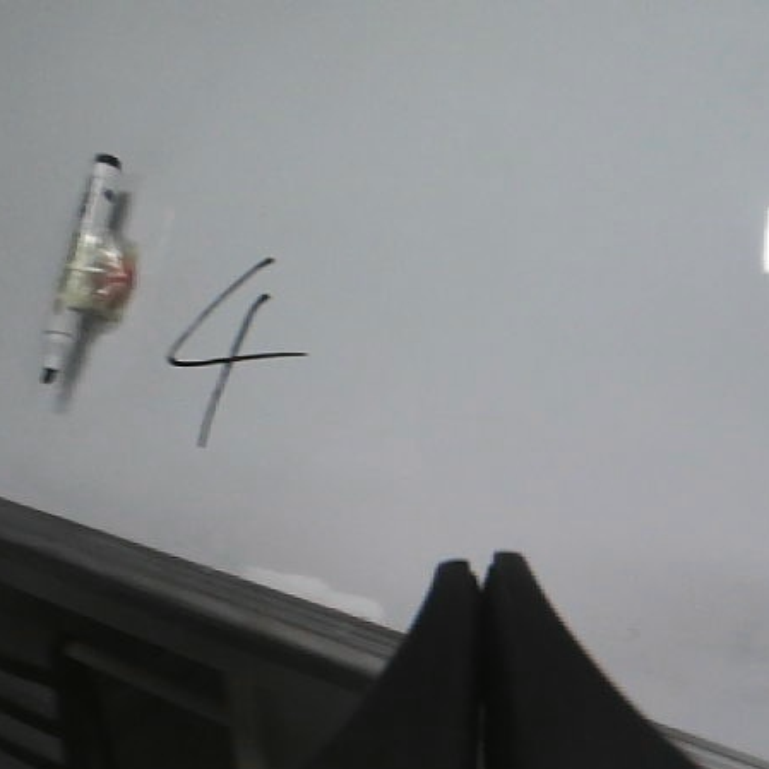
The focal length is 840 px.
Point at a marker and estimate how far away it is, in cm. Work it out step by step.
Pixel: (101, 196)
Endpoints: (48, 382), (112, 156)
Span in pixels = sqrt((112 - 48)**2 + (382 - 156)**2) = 235 px
Actual span ~ 12.7 cm
Depth = focal length * actual span / span in pixels = 840 * 12.7 / 235 = 45.4 cm
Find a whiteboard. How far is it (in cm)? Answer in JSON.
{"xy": [752, 471], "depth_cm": 28.9}
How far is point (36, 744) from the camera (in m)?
0.576
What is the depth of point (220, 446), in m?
0.390
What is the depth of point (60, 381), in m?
0.448
